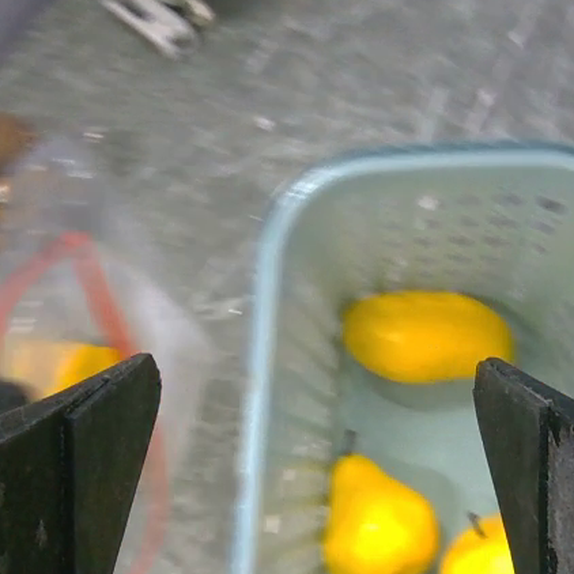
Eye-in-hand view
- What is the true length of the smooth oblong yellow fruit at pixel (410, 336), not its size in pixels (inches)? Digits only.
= 4.6
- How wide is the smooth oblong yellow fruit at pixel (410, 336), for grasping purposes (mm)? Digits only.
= 64
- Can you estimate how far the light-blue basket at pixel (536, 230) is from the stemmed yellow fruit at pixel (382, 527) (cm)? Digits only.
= 19.9
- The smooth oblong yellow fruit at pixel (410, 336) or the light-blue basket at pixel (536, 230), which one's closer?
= light-blue basket
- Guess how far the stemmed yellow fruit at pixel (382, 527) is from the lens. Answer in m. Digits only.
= 0.321
